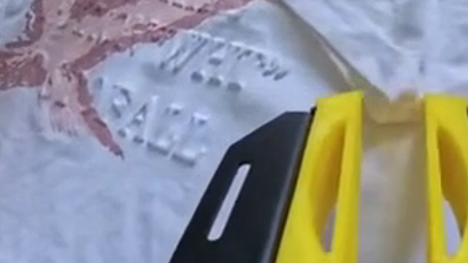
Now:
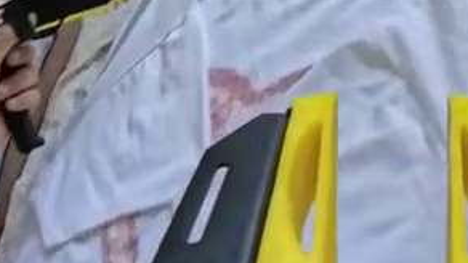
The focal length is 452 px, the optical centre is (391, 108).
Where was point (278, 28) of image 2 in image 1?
out of view
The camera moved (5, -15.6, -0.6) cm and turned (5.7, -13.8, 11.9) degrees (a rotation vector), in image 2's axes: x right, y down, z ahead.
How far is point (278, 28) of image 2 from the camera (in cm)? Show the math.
In image 1: out of view, so can't triangulate
Depth by eye ≈ 36.8 cm
